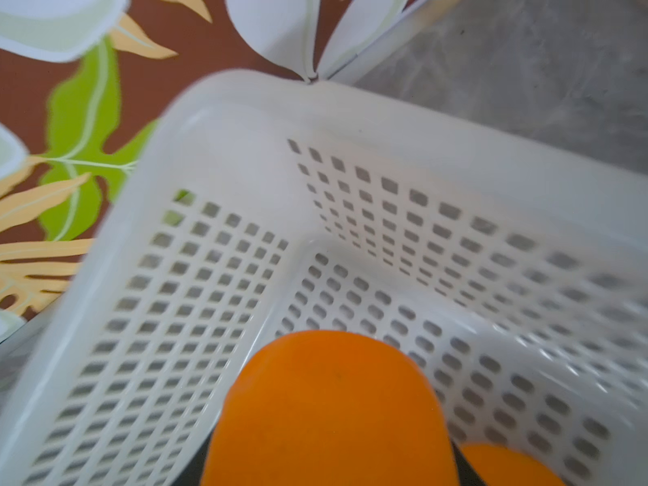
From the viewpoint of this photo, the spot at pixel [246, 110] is 107mm away.
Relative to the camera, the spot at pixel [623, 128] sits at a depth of 144mm.
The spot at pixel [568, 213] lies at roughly 66mm from the camera.
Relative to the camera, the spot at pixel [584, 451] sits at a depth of 127mm.
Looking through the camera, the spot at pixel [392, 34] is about 222mm away.
